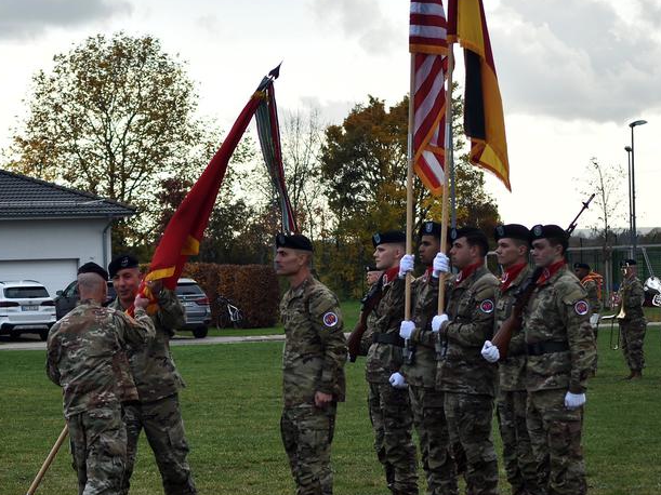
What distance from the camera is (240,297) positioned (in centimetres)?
4071

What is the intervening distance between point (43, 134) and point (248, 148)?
907cm

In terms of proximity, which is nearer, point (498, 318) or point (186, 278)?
point (498, 318)

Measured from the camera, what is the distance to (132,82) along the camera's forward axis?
56828 millimetres

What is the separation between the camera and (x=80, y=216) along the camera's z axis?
43898 millimetres

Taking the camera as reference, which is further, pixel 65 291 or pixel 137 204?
pixel 137 204

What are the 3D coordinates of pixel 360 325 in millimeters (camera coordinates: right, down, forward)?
(262, 679, 10900)

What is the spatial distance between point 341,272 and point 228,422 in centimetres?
4234

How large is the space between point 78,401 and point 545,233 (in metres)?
3.51

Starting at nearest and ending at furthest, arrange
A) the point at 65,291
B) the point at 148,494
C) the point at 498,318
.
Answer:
1. the point at 498,318
2. the point at 148,494
3. the point at 65,291

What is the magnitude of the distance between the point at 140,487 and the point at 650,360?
16329mm

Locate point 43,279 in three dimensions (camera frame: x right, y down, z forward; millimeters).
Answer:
(-9845, 1096, 43705)

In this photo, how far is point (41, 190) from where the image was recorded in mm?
46881

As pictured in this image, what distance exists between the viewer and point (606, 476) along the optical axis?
11.6 meters

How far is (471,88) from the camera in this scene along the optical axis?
1046 centimetres

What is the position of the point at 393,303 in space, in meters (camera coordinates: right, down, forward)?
(0.51, 0.46, 10.29)

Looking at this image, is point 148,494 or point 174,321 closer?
point 174,321

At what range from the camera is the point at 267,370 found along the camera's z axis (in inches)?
951

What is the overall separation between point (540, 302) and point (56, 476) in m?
5.67

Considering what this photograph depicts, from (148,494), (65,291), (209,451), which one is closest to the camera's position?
(148,494)

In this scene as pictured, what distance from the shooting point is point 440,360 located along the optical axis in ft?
31.1

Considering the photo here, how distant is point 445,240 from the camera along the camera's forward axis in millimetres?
9699

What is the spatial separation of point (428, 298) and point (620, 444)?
469 cm
